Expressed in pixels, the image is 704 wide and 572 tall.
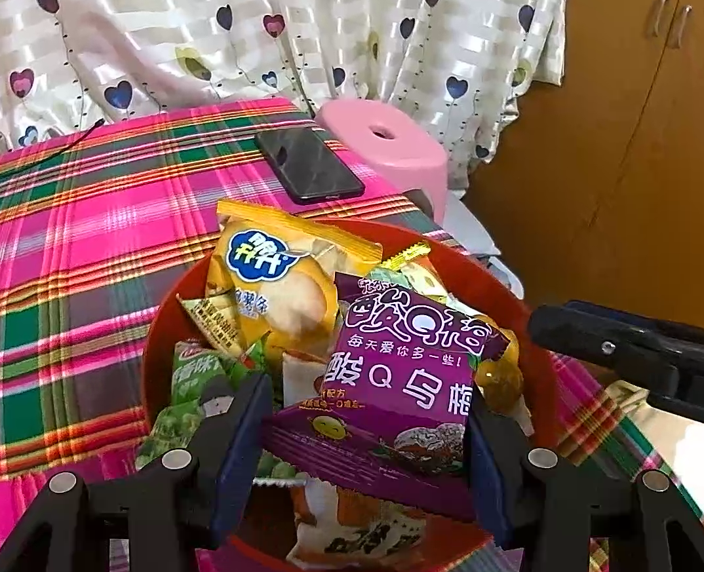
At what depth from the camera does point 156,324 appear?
18.5 centimetres

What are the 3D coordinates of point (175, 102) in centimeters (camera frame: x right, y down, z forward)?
(-27.7, -28.5, 53.9)

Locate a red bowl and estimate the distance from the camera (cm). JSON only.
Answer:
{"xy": [159, 337], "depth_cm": 18.6}

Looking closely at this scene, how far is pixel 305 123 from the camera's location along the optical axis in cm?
52.5

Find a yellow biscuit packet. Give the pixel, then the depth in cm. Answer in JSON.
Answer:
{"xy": [279, 284], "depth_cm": 18.5}

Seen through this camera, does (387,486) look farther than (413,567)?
No

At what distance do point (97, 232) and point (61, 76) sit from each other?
410 mm

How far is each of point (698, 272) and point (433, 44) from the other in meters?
0.743

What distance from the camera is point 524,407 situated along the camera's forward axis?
0.665 ft

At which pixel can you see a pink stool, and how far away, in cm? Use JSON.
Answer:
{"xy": [391, 143], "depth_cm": 63.2}

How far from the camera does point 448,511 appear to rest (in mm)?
101

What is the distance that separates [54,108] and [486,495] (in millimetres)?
742

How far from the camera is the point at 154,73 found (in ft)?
1.614

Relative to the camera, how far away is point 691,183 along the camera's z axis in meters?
0.568

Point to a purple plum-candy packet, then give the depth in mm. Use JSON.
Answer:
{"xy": [404, 396], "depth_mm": 94}

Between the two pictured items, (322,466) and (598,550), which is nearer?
(322,466)

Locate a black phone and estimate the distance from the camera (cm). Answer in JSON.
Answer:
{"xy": [309, 166], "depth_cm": 41.2}

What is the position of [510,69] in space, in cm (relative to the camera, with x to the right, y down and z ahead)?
(35.0, -47.7, 74.6)

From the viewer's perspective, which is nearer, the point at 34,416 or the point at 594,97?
the point at 34,416

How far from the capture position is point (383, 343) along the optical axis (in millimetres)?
104

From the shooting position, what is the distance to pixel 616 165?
0.712m

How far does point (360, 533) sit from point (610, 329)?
0.387 feet
